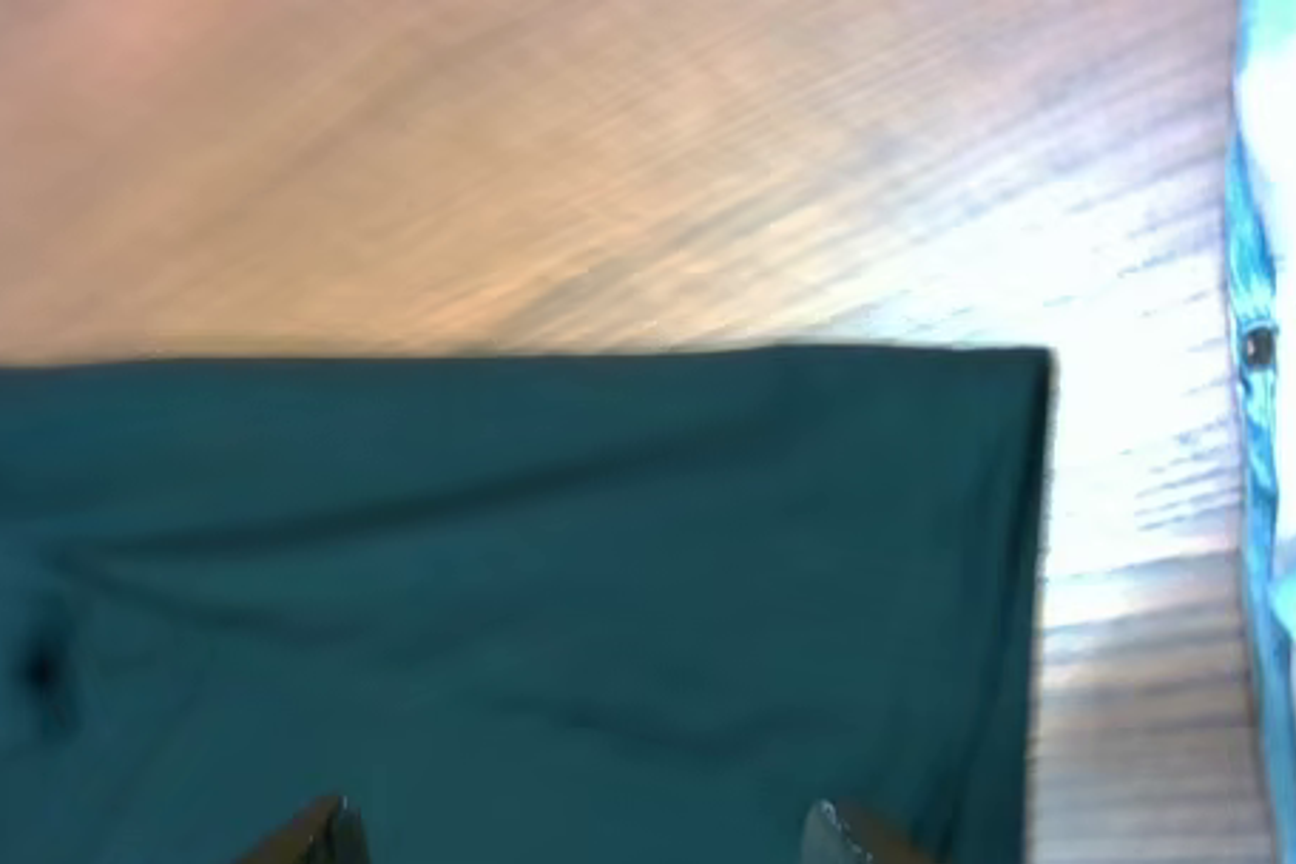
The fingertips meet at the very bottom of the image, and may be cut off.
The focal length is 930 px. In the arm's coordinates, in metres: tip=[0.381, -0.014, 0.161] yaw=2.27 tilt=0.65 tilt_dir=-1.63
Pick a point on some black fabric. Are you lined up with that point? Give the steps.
Black fabric: pixel (592, 606)
Going straight down, the gripper lands at: (898, 641)
Gap right in the image ≈ -0.094 m
Gap up in the image ≈ 0.005 m
Image right, in the arm's axes = (cos(yaw), sin(yaw)) = (cos(2.27), sin(2.27)) = (-0.644, 0.765)
Image up, in the arm's axes = (-sin(yaw), cos(yaw)) = (-0.765, -0.644)
Move = gap right × image right + gap up × image up = -0.094 × (-0.644, 0.765) + 0.005 × (-0.765, -0.644) = (0.057, -0.075) m
New position = tip + move = (0.381, -0.014) + (0.057, -0.075) = (0.438, -0.089) m
Length of the move = √(0.057² + (-0.075)²) = 0.094 m
Lined up (within 0.02 m)? 0.094 ≥ 0.02, so no
